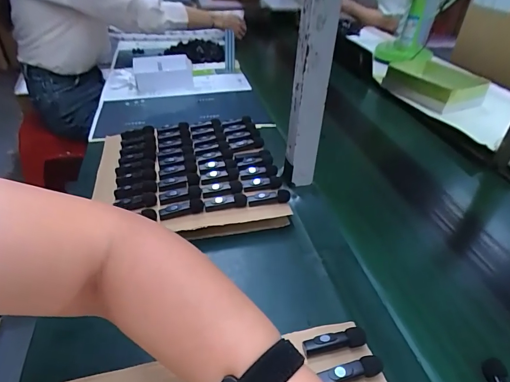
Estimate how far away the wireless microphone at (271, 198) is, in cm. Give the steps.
Edges: (246, 199), (290, 195)
Real size across the view ≈ 6.8 cm
Apparent size = √((290 − 246)² + (199 − 195)²) = 44 px
Focal length ≈ 350 px
Distance from the camera = focal length × real size ÷ apparent size = 350 × 6.8 ÷ 44 = 54.1 cm
